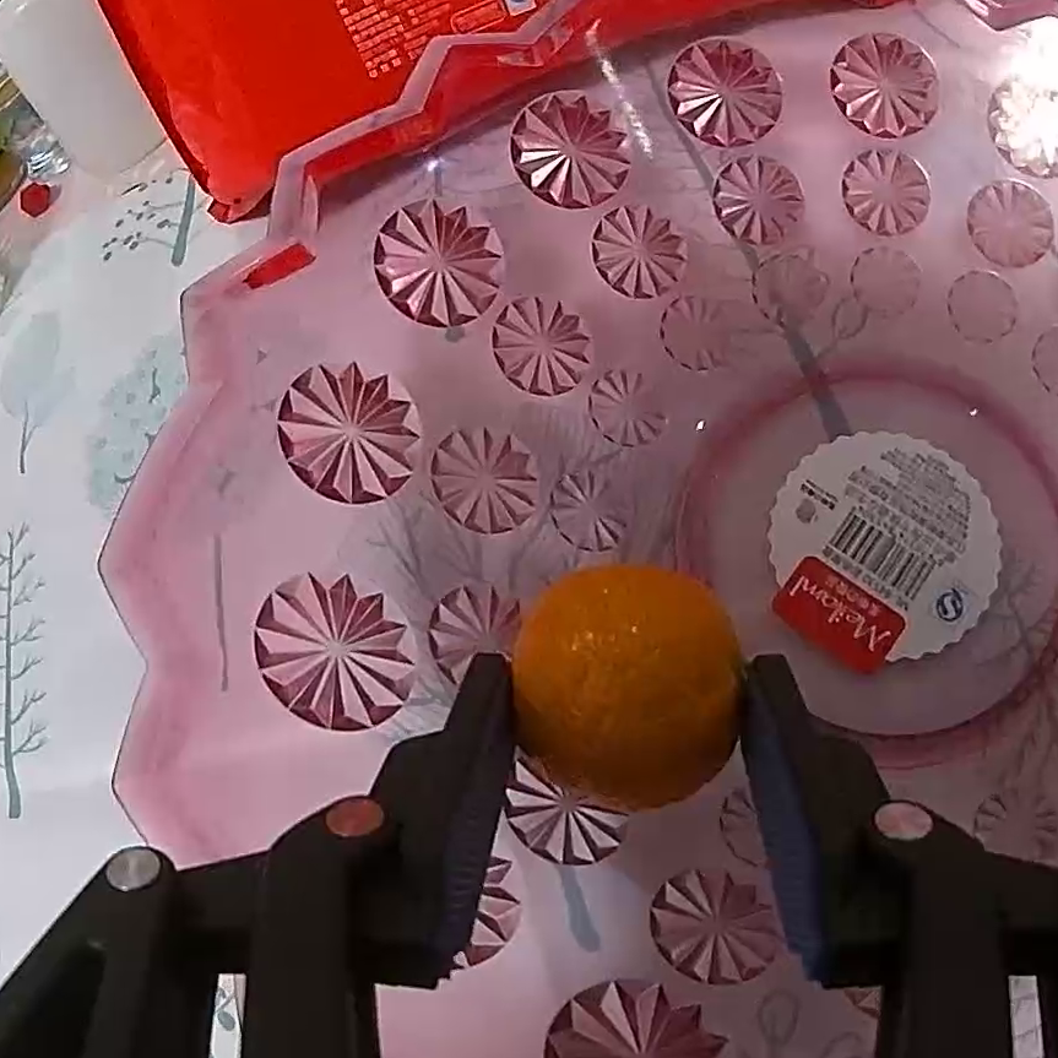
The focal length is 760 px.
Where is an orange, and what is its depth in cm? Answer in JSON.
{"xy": [624, 655], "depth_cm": 10.9}
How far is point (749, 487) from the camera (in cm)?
16.8
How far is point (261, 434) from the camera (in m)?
0.124
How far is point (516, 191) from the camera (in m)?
0.161
